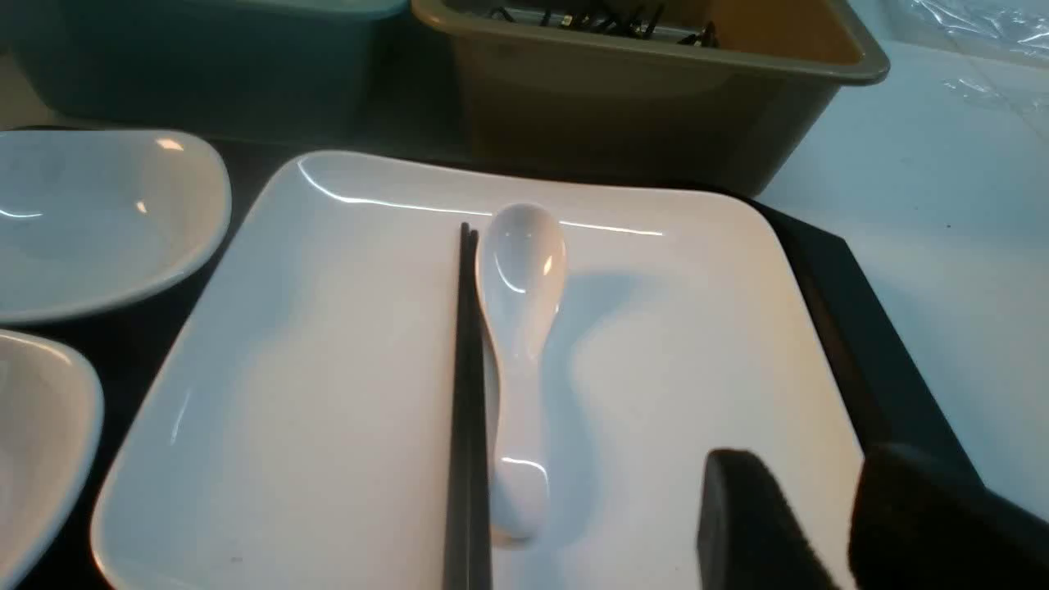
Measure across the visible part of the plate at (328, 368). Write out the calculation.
True span ≈ 24.7 cm
Opposite edges: (161, 370), (830, 370)
Span in pixels = 830 - 161 = 669 px
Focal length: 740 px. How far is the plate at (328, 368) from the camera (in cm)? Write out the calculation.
Depth = focal length × true span / span in pixels = 740 × 24.7 / 669 = 27.3 cm
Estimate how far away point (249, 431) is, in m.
0.255
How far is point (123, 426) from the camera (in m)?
0.251
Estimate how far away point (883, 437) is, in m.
0.262
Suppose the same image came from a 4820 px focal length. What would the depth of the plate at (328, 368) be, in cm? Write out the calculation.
Depth = focal length × true span / span in pixels = 4820 × 24.7 / 669 = 178.0 cm
